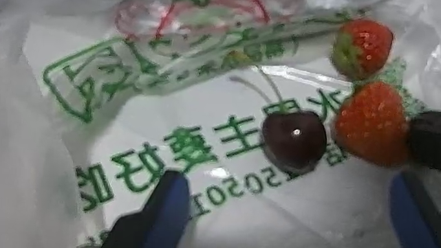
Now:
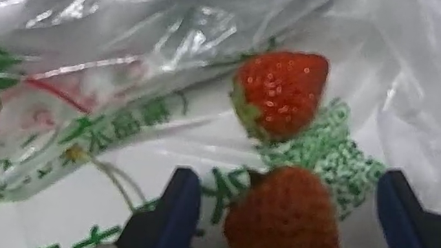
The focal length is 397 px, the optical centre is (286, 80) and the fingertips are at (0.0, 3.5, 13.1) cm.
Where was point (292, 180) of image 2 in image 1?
[381, 89]
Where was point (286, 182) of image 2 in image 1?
[377, 91]
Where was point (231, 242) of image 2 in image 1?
[339, 131]
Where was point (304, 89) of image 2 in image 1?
[383, 44]
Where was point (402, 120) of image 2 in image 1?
[437, 78]
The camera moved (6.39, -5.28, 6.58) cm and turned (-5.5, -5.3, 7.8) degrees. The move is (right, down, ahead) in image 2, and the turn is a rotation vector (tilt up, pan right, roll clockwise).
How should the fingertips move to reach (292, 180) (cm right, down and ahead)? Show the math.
In image 1: (381, 89)
Lens distortion: small
Corrected for the turn = (381, 89) rotated by (5.5, 5.3, -7.8) degrees = (419, 35)
Shift in y = 35 − 180 = -145 px
Pixels from centre = 35 − 80 = -45 px
Depth = (focal length × move down − pixels from centre × move ahead) / shift = (397 × (-5.28) − (-45) × 6.58) / (-145) = (-2096.16 − (-296.1)) / (-145) = -1800.06 / (-145) = 12.4 cm
Right of the camera = (x − centre x) × depth / focal length = (292 − 286) × 12.4 / 397 = 0.2 cm
Down from the camera = (y − centre y) × depth / focal length = (180 − 80) × 12.4 / 397 = 3.1 cm
Offset = (right, down, depth) − fingertips = (0.2, 3.1, 12.4) − (0.0, 3.5, 13.1) = (0.2, -0.4, -0.7) cm
Is that point where the fingertips would close? yes
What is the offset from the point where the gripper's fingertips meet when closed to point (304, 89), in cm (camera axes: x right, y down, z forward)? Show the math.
In image 1: (383, 44)
Lens distortion: small
Corrected for the turn = (383, 44) rotated by (5.5, 5.3, -7.8) degrees = (416, -12)
Shift in x = 416 − 304 = 112 px
Pixels from centre = 416 − 286 = 130 px
Depth = (focal length × move right − pixels from centre × move ahead) / shift = (397 × 6.39 − 130 × 6.58) / 112 = (2536.83 − 855.4) / 112 = 1681.43 / 112 = 15.0 cm
Right of the camera = (x − centre x) × depth / focal length = (304 − 286) × 15.0 / 397 = 0.7 cm
Down from the camera = (y − centre y) × depth / focal length = (89 − 80) × 15.0 / 397 = 0.3 cm
Offset = (right, down, depth) − fingertips = (0.7, 0.3, 15.0) − (0.0, 3.5, 13.1) = (0.7, -3.2, 1.9) cm
Is that point where the fingertips would close? no
